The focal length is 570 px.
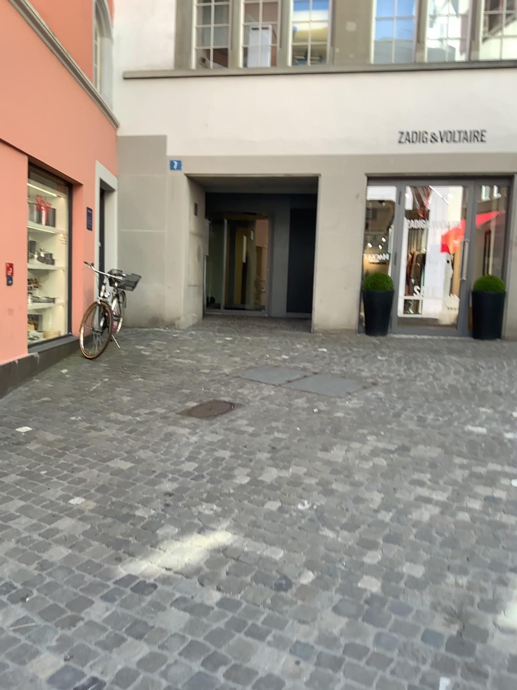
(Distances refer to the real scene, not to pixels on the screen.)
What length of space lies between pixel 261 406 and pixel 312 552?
2.26 m

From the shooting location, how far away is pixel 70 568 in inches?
96.3

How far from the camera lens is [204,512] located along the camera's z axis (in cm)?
295

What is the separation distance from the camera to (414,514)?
293cm

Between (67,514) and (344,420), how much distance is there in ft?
7.40

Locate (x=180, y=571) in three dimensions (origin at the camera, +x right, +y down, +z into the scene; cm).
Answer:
(-33, 96, 242)

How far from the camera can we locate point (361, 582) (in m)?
2.36

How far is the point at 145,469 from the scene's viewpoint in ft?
11.5

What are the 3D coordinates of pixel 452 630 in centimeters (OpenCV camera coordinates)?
(70, 104, 207)

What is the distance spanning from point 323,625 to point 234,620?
1.07ft

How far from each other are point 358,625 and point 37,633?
1.15 m

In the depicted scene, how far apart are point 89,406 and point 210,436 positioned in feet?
4.13

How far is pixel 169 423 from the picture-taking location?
437 centimetres

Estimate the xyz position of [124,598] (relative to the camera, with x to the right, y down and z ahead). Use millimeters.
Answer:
(-531, 997, 2244)

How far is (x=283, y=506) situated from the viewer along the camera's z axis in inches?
119

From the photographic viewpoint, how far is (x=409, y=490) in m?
3.21

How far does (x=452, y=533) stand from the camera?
2736mm

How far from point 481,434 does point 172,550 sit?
98.9 inches
